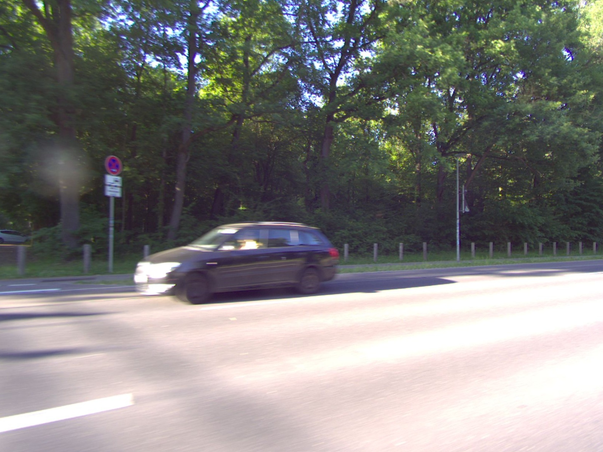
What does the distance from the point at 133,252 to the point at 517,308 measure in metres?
14.2

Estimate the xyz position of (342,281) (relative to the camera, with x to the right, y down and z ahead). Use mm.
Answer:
(964, 1232, 8614)

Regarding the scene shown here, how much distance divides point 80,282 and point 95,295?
226cm

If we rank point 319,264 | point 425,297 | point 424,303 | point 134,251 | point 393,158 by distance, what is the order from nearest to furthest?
point 424,303, point 425,297, point 319,264, point 134,251, point 393,158

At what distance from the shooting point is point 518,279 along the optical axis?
10279mm

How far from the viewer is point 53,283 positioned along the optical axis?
8.97m

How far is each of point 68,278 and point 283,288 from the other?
20.3 feet

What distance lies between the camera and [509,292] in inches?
324

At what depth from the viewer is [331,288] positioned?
8434 millimetres

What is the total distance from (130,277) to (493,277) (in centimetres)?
994

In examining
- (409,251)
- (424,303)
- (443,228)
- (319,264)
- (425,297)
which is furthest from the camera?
(443,228)

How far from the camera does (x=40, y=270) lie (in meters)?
11.6

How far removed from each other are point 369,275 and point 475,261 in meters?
7.02

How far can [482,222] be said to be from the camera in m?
26.2

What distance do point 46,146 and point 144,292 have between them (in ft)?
32.9

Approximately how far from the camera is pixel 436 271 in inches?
457

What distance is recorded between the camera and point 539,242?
27.5 m

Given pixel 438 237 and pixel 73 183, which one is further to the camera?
pixel 438 237

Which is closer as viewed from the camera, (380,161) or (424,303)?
(424,303)

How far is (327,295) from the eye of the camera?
784 cm

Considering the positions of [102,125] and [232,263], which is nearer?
[232,263]

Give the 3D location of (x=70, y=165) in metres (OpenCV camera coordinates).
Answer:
(-8.81, -2.22, 14.60)

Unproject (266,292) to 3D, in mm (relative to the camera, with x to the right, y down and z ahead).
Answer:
(-709, 1331, 7794)
